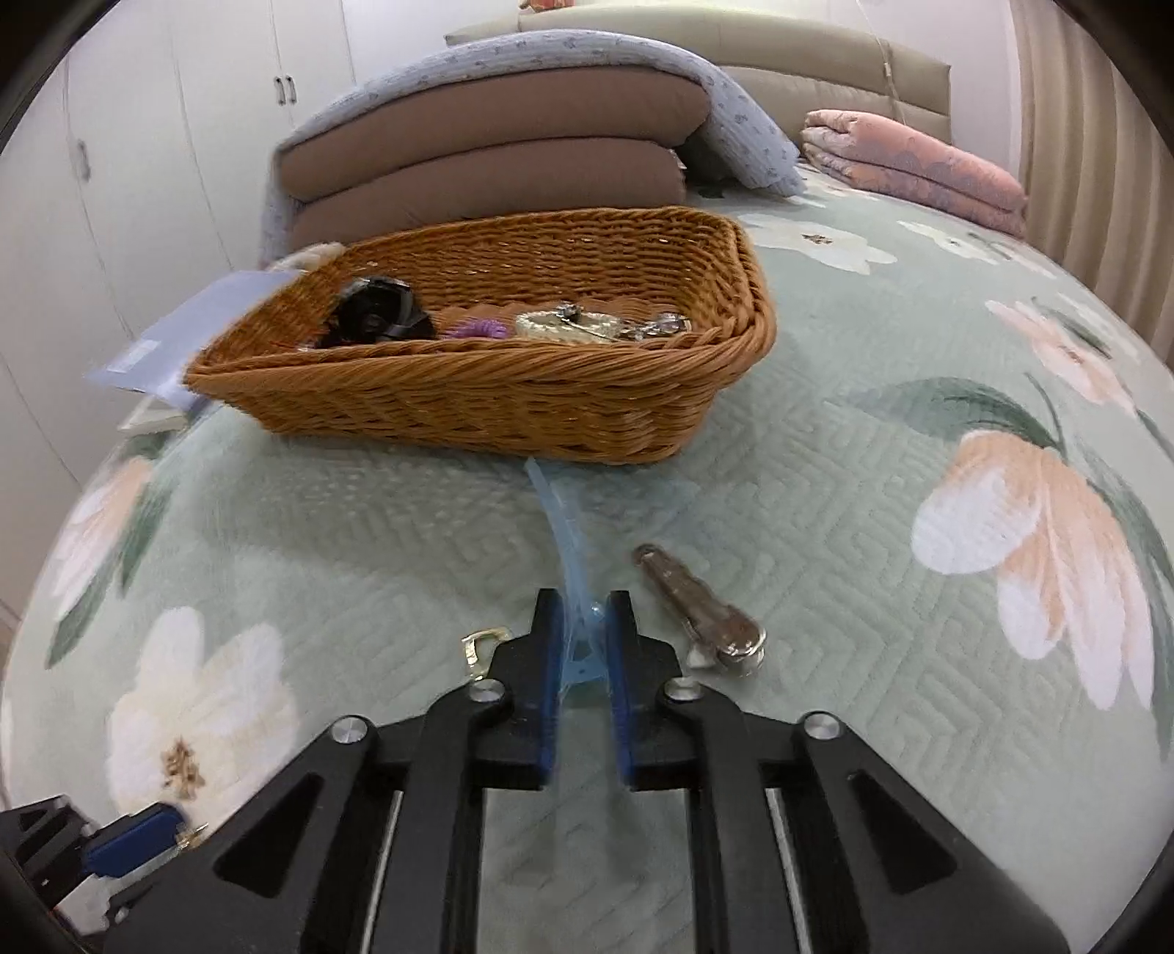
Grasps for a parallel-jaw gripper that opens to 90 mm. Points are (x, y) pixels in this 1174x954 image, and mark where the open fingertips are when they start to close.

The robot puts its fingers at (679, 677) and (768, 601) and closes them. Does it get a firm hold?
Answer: Yes

